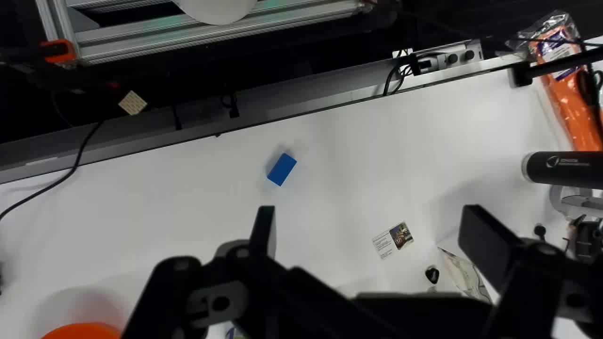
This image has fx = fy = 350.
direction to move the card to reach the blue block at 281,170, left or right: left
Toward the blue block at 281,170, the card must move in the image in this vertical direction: up.
